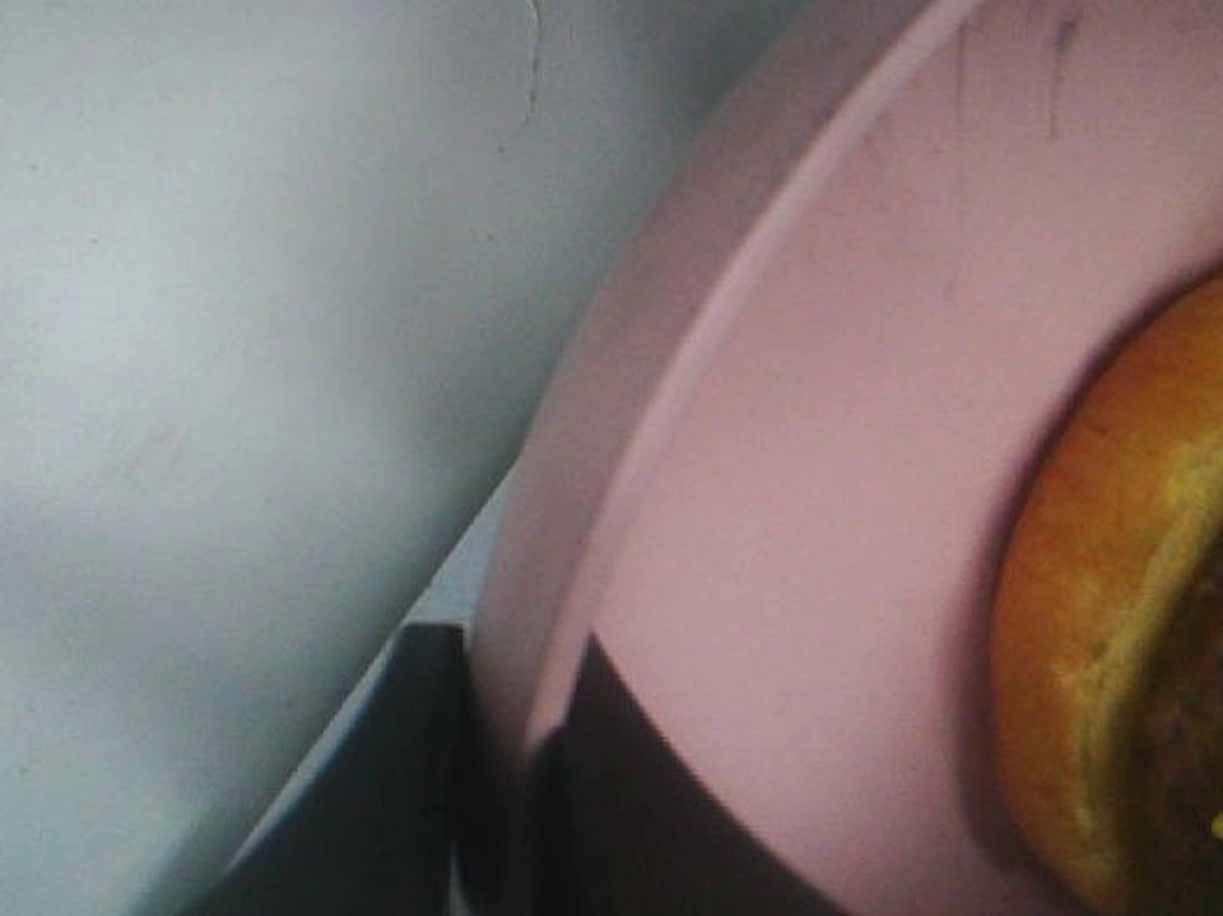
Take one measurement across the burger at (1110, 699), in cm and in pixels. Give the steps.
Real size ≈ 6.6 cm
Edge pixels: (1110, 356), (1110, 914)
Size in the image = 914 - 356 = 558 px
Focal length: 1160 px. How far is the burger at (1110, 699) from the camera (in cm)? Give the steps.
Depth = focal length · real size / size in the image = 1160 · 6.6 / 558 = 13.7 cm
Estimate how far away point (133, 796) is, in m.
0.228
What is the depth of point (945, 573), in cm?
13.7
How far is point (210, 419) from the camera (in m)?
0.212
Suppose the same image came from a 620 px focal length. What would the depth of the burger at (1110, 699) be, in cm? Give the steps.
Depth = focal length · real size / size in the image = 620 · 6.6 / 558 = 7.3 cm
